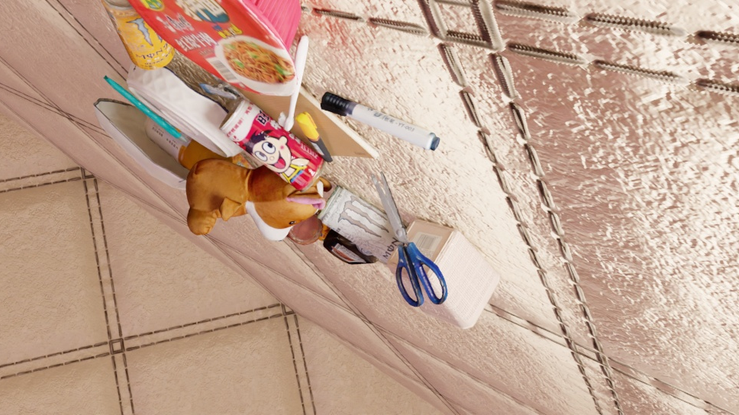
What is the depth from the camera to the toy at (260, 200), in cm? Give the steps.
Edges: (186, 194), (324, 204)
Actual size across the line of sight ~ 19.1 cm
Size in the image = sqrt((324 - 186)**2 + (204 - 194)**2) = 138 px
Focal length ~ 700 px
Distance from the camera = focal length * actual size / size in the image = 700 * 19.1 / 138 = 96.9 cm
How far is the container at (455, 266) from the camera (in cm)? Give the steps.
Edges: (454, 228), (454, 325)
Actual size across the line of sight ~ 12.4 cm
Size in the image = 325 - 228 = 97 px
Distance from the camera = focal length * actual size / size in the image = 700 * 12.4 / 97 = 89.5 cm
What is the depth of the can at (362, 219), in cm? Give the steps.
Edges: (326, 201), (396, 247)
Actual size across the line of sight ~ 11.7 cm
Size in the image = sqrt((396 - 326)**2 + (247 - 201)**2) = 84 px
Distance from the camera = focal length * actual size / size in the image = 700 * 11.7 / 84 = 97.5 cm
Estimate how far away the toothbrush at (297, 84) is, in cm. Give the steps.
Edges: (307, 36), (285, 129)
Actual size across the line of sight ~ 9.8 cm
Size in the image = sqrt((307 - 285)**2 + (129 - 36)**2) = 96 px
Distance from the camera = focal length * actual size / size in the image = 700 * 9.8 / 96 = 71.5 cm
